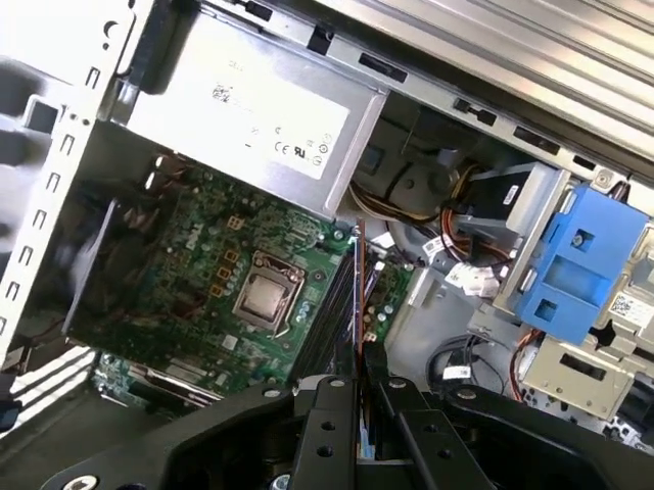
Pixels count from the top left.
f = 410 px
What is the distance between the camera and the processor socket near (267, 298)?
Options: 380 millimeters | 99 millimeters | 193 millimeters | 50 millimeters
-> 380 millimeters
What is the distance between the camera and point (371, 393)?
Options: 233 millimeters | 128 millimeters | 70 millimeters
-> 128 millimeters
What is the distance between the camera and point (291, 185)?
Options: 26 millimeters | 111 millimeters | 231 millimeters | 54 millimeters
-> 231 millimeters
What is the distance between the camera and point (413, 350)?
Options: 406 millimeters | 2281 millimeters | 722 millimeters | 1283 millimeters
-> 406 millimeters
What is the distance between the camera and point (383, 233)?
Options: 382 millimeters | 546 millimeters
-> 382 millimeters
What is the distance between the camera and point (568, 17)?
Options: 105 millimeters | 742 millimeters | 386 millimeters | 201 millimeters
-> 201 millimeters
